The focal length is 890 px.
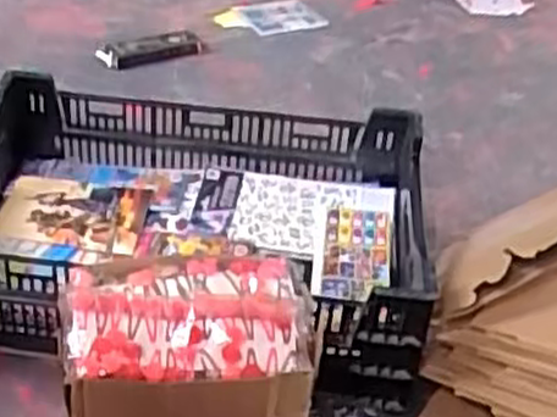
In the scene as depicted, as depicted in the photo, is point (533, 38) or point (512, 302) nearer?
point (512, 302)

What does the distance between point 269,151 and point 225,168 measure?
2.77 inches

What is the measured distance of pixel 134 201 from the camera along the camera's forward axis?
4.135 ft

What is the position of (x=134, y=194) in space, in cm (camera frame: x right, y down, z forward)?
(-20.8, -2.0, 127.9)

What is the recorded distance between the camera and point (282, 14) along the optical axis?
1.98 meters

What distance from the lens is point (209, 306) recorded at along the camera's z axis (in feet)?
2.75

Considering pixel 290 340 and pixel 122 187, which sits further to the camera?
pixel 122 187

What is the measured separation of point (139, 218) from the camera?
4.035ft

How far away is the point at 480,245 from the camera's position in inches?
43.07

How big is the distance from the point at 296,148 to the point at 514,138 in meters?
0.50

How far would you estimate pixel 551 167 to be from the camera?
160.7 cm

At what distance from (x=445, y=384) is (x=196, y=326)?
0.34 metres

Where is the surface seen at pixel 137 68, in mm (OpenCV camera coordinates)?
(-269, -266, 1689)

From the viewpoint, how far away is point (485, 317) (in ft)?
3.29

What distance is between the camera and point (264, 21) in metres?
1.94

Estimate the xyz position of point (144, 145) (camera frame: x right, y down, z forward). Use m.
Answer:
(-0.202, -0.095, 1.340)

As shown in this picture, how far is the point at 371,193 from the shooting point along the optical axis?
130.3 cm

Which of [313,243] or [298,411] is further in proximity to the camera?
[313,243]

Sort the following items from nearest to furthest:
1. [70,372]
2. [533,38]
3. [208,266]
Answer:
1. [70,372]
2. [208,266]
3. [533,38]

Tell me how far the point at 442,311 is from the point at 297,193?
35.1cm

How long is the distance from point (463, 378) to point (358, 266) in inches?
8.61

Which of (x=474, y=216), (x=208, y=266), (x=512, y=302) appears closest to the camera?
(x=208, y=266)

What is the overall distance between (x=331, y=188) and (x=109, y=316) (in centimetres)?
56.1
